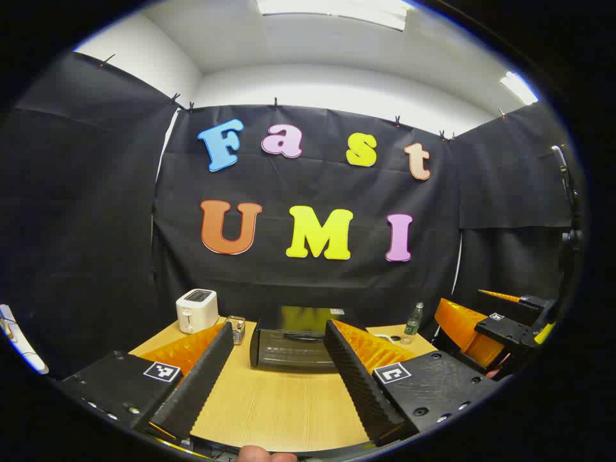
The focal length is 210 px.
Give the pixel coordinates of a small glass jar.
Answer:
(237, 329)

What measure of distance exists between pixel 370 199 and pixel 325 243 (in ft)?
1.139

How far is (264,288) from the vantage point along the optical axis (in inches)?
35.87

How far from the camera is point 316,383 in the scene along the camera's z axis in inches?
16.10

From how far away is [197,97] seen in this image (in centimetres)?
91.6

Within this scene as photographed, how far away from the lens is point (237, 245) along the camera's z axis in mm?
910

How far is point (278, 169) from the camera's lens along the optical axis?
96.3cm

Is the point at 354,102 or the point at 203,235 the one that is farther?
the point at 354,102

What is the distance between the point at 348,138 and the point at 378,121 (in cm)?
28.8

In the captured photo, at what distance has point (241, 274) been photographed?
89.9 cm

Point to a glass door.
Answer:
(296, 343)

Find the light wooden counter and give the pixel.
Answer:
[277, 401]

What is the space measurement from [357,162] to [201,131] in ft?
2.866

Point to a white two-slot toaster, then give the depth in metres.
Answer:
(197, 310), 0.583 metres

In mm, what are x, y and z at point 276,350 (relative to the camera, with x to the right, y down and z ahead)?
(-76, 360, 453)

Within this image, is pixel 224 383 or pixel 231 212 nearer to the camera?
pixel 224 383

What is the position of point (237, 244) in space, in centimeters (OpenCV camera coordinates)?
(-32.5, 7.2, 91.0)

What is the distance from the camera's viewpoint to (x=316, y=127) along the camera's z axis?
0.994 m

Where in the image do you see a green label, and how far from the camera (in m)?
[411,328], 0.623 m

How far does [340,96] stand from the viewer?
103.2cm

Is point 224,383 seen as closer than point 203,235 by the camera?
Yes

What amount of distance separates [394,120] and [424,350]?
4.554 feet
